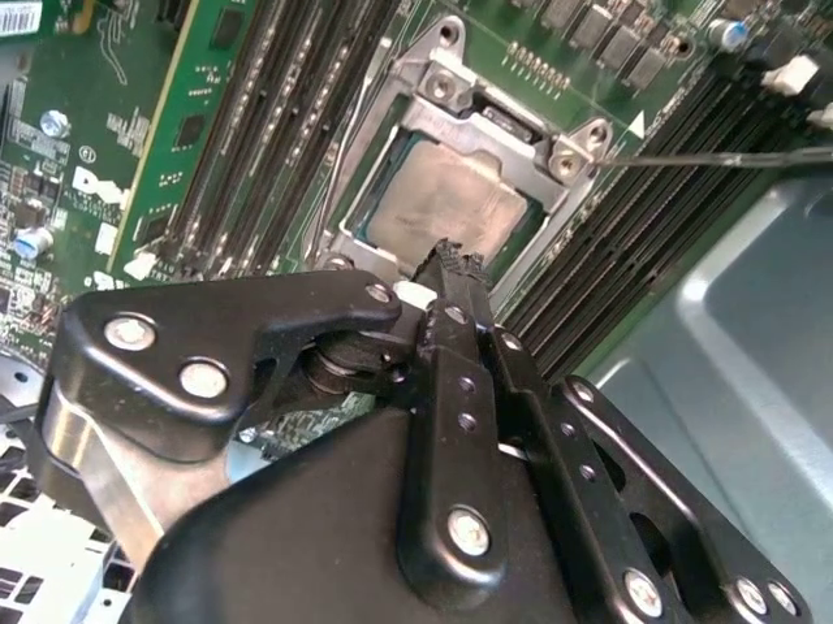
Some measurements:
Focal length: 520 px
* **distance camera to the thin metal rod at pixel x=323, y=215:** 17 cm
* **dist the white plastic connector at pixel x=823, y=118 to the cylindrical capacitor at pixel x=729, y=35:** 4 cm
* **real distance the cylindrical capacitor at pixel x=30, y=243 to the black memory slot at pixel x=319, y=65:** 12 cm
